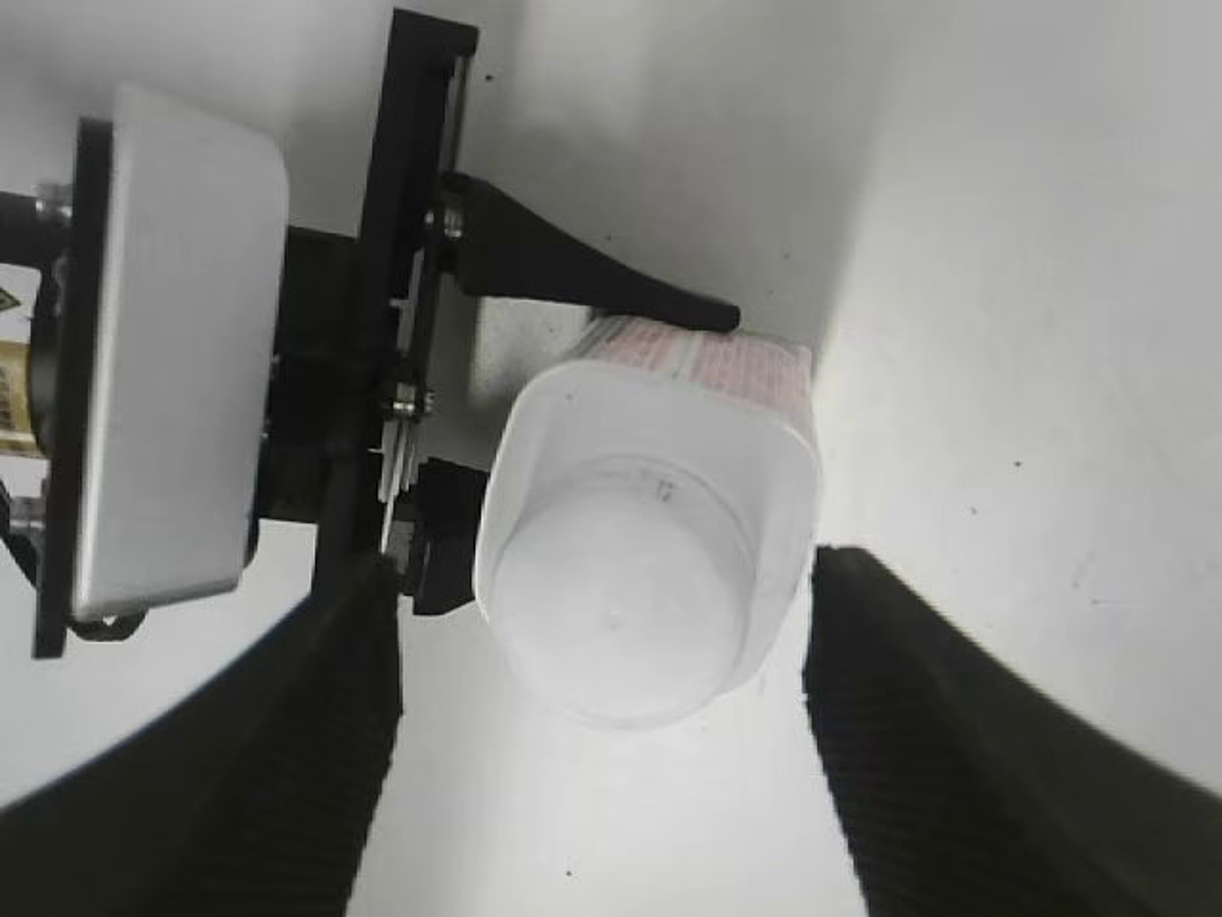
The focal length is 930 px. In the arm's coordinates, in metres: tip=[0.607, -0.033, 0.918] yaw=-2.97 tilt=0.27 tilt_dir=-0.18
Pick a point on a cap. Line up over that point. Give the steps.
Cap: at (615, 602)
Going straight down, the gripper lands at: (628, 573)
Gap right in the image ≈ -0.002 m
Gap up in the image ≈ -0.005 m
Image right, in the arm's axes = (cos(yaw), sin(yaw)) = (cos(-2.97), sin(-2.97)) = (-0.985, -0.171)
Image up, in the arm's axes = (-sin(yaw), cos(yaw)) = (0.171, -0.985)
Move = gap right × image right + gap up × image up = -0.002 × (-0.985, -0.171) + (-0.005) × (0.171, -0.985) = (0.001, 0.005) m
New position = tip + move = (0.607, -0.033) + (0.001, 0.005) = (0.608, -0.028) m
Distance to move = √(0.001² + 0.005²) = 0.005 m
Lined up already (within 0.02 m)? 0.005 < 0.02, so yes
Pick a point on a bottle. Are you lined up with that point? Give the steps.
Bottle: at (764, 409)
Going straight down, the gripper lands at: (628, 573)
Gap right in the image ≈ 0.015 m
Gap up in the image ≈ 0.015 m
Image right, in the arm's axes = (cos(yaw), sin(yaw)) = (cos(-2.97), sin(-2.97)) = (-0.985, -0.171)
Image up, in the arm's axes = (-sin(yaw), cos(yaw)) = (0.171, -0.985)
Move = gap right × image right + gap up × image up = 0.015 × (-0.985, -0.171) + 0.015 × (0.171, -0.985) = (-0.012, -0.017) m
New position = tip + move = (0.607, -0.033) + (-0.012, -0.017) = (0.595, -0.050) m
Distance to move = √((-0.012)² + (-0.017)²) = 0.021 m
Lined up (within 0.02 m)? 0.021 ≥ 0.02, so no
